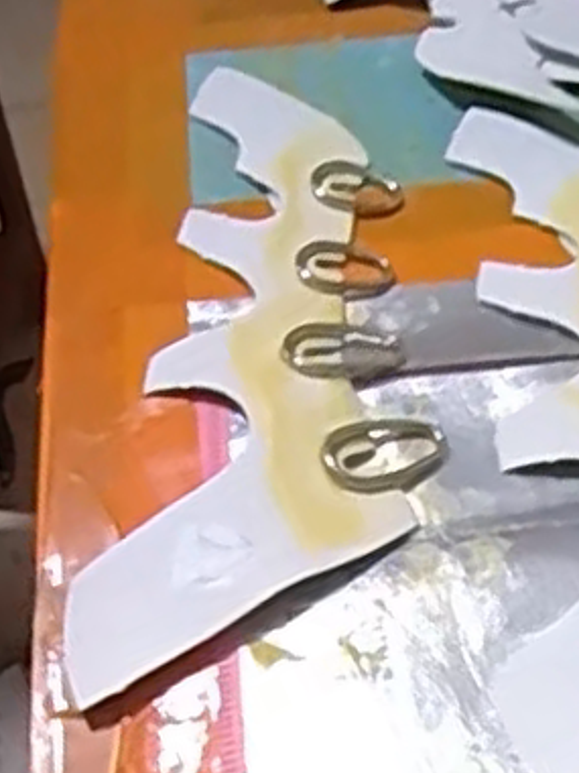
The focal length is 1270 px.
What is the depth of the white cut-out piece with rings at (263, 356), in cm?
34.6
